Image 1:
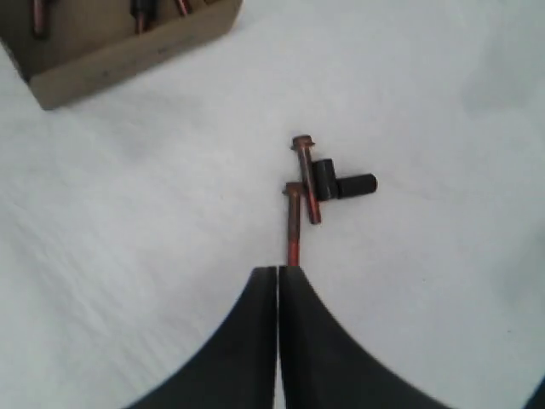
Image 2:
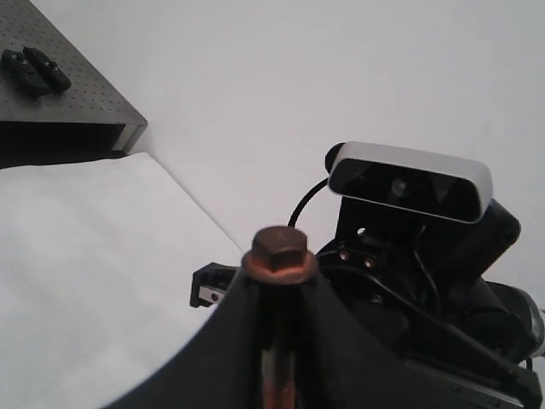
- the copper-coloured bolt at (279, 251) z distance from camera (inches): 3.9
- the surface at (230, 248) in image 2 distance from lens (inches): 32.3
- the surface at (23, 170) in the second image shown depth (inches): 24.1
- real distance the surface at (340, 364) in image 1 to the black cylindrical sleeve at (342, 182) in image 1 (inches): 10.4
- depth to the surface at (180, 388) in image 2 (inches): 2.5
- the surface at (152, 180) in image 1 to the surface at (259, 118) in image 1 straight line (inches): 3.6
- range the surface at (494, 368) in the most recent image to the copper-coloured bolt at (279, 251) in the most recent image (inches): 5.0
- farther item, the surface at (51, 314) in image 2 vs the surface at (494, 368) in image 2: surface at (51, 314) in image 2
